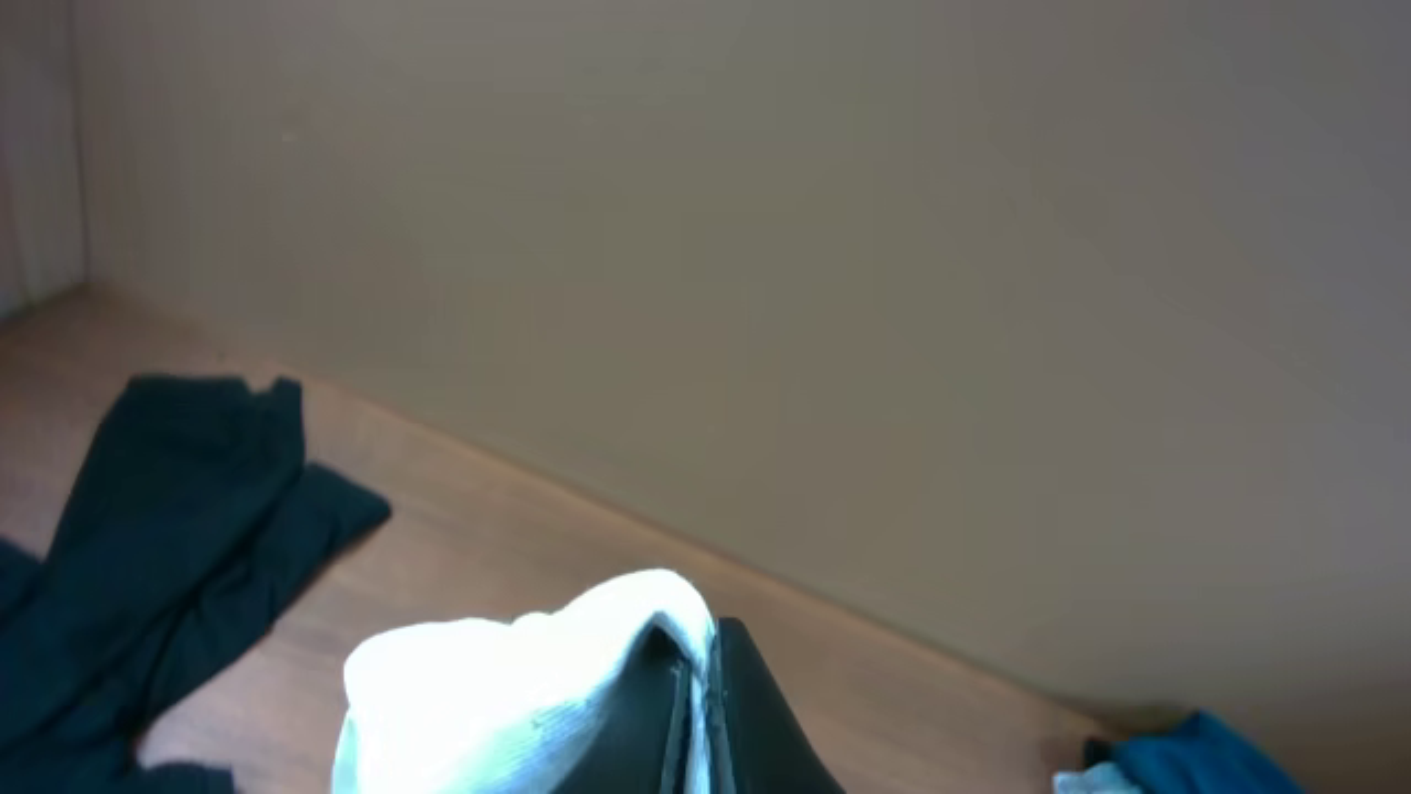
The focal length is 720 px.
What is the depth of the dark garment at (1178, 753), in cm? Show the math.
True size ≈ 16.8 cm
Edges: (1085, 753), (1259, 753)
Apparent size = 1259 − 1085 = 174 px
Distance from the camera = focal length × true size / apparent size = 720 × 16.8 / 174 = 69.5 cm
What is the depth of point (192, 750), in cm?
44.1
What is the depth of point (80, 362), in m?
0.616
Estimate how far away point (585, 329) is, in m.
0.628
